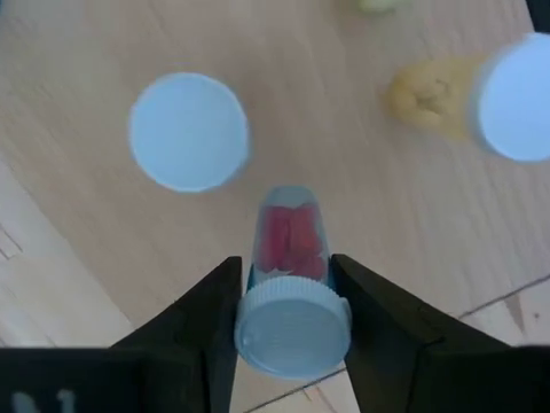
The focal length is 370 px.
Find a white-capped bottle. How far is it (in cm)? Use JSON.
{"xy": [190, 131], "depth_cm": 8.2}
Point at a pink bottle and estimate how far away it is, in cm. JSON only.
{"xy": [289, 248], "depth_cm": 10.3}
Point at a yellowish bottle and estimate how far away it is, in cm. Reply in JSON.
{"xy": [495, 94], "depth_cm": 7.8}
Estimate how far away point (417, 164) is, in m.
0.147
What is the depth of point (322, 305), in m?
0.078
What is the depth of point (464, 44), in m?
0.133
